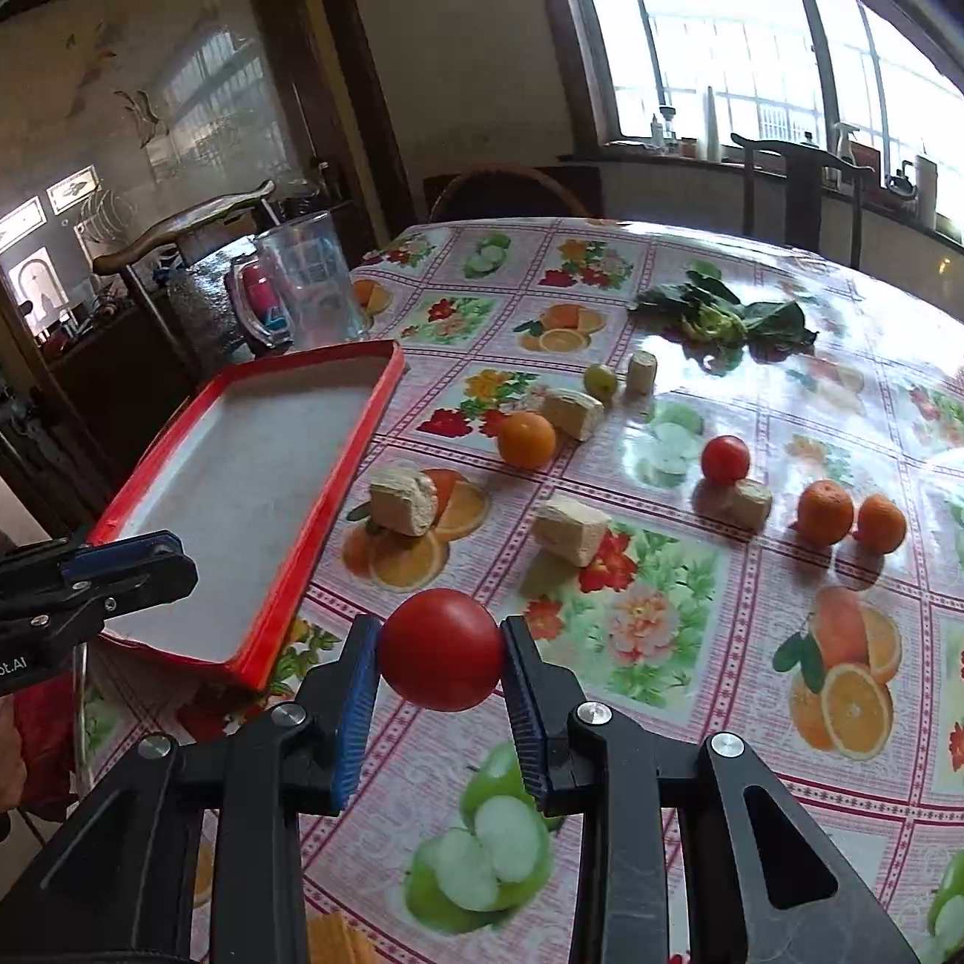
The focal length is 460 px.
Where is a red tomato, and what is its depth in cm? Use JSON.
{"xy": [440, 649], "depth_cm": 10.3}
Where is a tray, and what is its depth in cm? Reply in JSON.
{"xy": [246, 482], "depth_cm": 32.5}
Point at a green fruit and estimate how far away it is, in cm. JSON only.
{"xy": [601, 379], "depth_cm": 28.8}
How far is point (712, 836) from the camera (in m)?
0.048
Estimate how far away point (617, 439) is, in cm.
27.3
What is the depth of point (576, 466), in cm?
26.4
